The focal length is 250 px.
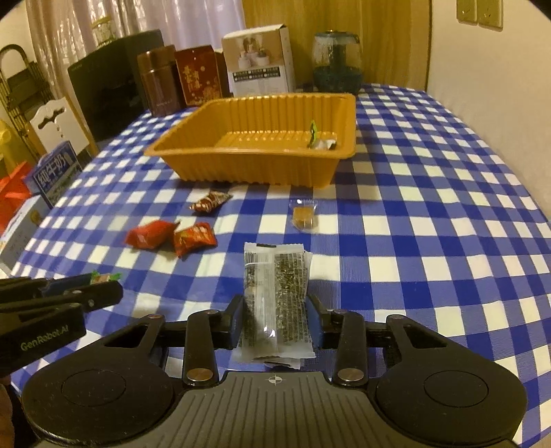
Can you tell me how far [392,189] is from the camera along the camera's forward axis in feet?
0.96

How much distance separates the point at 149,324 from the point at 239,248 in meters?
0.18

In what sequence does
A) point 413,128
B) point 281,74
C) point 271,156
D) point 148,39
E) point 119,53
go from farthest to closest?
point 148,39 → point 119,53 → point 281,74 → point 413,128 → point 271,156

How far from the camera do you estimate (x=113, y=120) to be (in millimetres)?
789

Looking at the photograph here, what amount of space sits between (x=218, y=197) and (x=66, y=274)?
232 millimetres

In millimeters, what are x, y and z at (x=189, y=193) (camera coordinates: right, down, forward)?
(-118, -62, 337)

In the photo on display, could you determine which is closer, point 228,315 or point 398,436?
point 398,436

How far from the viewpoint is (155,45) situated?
0.73 m

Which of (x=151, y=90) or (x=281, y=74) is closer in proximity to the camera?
(x=281, y=74)

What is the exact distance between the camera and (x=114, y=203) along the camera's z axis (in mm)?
345

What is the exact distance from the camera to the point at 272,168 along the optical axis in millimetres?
294

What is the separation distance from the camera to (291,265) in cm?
15.2

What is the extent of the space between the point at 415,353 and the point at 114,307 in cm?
26.2

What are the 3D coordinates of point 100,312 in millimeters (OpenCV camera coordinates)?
(-183, 77, 218)

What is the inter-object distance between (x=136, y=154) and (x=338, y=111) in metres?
0.40

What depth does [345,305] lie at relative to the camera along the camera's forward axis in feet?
0.66

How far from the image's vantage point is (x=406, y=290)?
0.660 ft
